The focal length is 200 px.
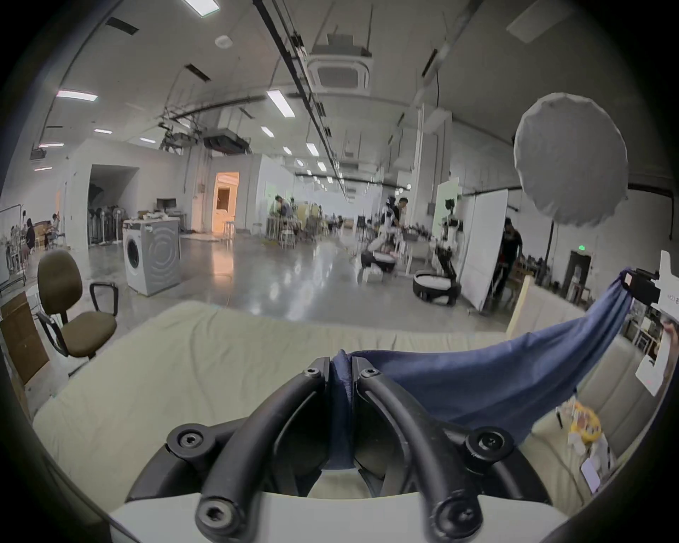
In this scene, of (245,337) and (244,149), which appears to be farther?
(244,149)

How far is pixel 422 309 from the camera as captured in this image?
2441 mm

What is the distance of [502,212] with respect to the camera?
2.03 metres

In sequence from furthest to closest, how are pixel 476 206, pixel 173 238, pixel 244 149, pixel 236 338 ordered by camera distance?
1. pixel 244 149
2. pixel 476 206
3. pixel 173 238
4. pixel 236 338

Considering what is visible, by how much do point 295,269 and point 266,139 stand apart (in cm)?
561.4

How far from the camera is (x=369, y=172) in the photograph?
6715 millimetres

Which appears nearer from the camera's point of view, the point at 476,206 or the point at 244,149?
the point at 476,206

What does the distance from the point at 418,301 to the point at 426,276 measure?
412 mm

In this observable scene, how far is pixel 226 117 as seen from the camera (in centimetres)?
468.6

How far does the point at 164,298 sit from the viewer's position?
65.87 inches

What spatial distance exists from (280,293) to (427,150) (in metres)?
5.64

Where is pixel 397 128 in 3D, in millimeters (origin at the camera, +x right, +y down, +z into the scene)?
(2040, -5092, 5759)

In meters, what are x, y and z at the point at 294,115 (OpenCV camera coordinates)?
(-1.082, -3.761, 3.791)

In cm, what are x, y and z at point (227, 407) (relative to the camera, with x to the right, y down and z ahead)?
(-30.5, 36.5, 40.9)

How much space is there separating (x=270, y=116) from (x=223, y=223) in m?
4.07

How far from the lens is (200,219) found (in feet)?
19.10

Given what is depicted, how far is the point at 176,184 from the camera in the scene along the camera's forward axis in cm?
496.4

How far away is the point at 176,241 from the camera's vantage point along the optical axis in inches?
73.58

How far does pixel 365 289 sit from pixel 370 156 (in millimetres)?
5831

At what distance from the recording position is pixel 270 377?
21.99 inches

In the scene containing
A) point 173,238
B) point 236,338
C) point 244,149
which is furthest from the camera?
point 244,149

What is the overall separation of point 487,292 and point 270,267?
11.440 ft

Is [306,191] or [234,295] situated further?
[306,191]
